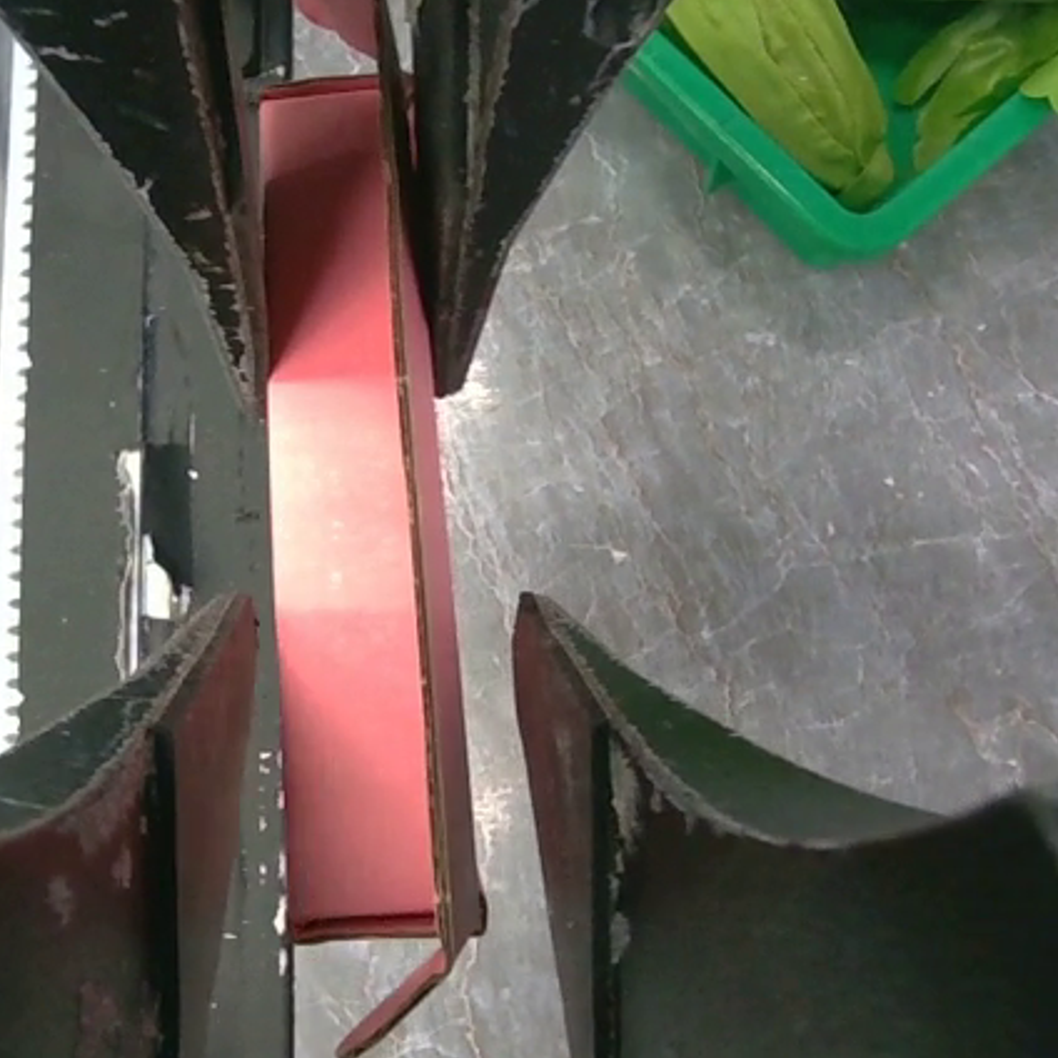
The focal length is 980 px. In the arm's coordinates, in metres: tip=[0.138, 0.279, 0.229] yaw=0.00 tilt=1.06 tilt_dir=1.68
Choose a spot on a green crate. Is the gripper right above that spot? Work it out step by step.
Green crate: pixel (739, 155)
Where the gripper would land: (380, 619)
Error right in the image ≈ 0.085 m
Error up in the image ≈ 0.147 m
Image right, in the arm's axes = (cos(yaw), sin(yaw)) = (cos(0.00), sin(0.00)) = (1.000, 0.000)
Image up, in the arm's axes = (-sin(yaw), cos(yaw)) = (0.000, 1.000)
Move = error right × image right + error up × image up = 0.085 × (1.000, 0.000) + 0.147 × (0.000, 1.000) = (0.085, 0.147) m
New position = tip + move = (0.138, 0.279) + (0.085, 0.147) = (0.223, 0.426) m
Length of the move = √(0.085² + 0.147²) = 0.170 m
Lined up (within 0.02 m)? 0.170 ≥ 0.02, so no
